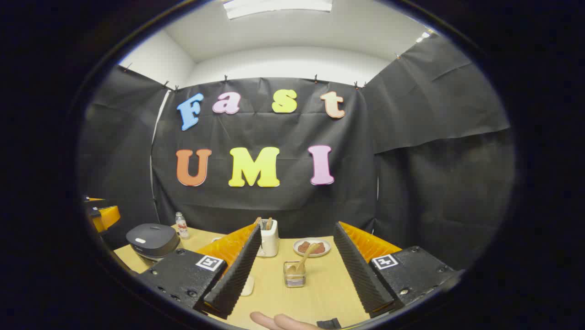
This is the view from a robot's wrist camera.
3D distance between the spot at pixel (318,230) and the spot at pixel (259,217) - 48.6 cm
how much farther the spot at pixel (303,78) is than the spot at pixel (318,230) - 22.4 cm
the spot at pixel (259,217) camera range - 73.9 cm
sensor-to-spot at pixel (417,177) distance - 65.3 cm
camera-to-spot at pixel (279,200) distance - 97.9 cm
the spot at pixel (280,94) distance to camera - 113.3 cm
